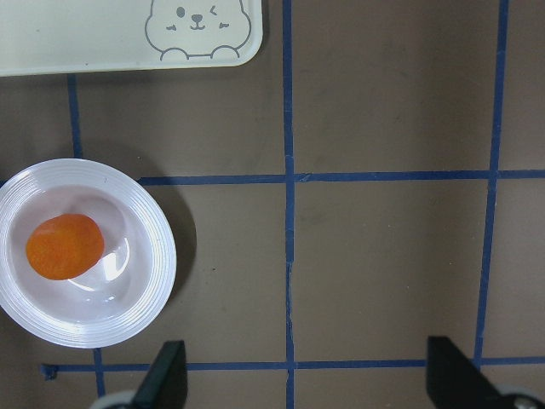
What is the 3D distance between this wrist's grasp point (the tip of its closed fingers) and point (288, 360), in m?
0.375

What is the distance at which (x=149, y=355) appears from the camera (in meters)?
0.507

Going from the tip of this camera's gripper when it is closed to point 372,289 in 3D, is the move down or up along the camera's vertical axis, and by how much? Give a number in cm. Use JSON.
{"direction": "down", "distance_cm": 4.7}

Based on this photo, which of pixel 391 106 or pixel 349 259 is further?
pixel 349 259

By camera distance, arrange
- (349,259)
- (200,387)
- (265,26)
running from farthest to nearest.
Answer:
(200,387)
(349,259)
(265,26)

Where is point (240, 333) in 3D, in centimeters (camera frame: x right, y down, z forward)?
(-4.3, 16.3, 50.1)

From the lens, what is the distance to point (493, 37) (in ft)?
1.430

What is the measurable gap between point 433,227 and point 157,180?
0.335 meters

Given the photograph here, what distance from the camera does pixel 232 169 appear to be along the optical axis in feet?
1.525

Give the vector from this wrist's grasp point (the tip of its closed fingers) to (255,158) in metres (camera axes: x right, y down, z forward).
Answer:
(-0.034, -0.112, 0.302)

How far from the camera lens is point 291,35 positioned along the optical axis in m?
0.438

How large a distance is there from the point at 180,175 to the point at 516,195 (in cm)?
39.8

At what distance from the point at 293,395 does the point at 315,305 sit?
0.128 metres

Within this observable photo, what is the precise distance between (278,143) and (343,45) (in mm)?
129

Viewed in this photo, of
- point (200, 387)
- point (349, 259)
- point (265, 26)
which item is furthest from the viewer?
point (200, 387)

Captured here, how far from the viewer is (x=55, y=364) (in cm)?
51.1

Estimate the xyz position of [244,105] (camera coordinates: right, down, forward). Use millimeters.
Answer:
(-34, -113, 452)

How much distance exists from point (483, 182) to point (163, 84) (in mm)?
388

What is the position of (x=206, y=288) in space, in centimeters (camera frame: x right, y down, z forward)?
(-8.4, 10.4, 49.1)

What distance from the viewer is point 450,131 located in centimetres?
45.5

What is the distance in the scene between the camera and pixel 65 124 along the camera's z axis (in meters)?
0.457

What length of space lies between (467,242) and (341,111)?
0.220 m

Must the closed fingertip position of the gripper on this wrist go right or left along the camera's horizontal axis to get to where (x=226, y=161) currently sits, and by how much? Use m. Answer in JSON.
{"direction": "left", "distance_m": 0.068}

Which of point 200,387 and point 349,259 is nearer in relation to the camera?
point 349,259

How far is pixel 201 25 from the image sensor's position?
43.5cm

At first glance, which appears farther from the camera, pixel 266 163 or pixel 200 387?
pixel 200 387

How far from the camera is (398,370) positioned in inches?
20.01
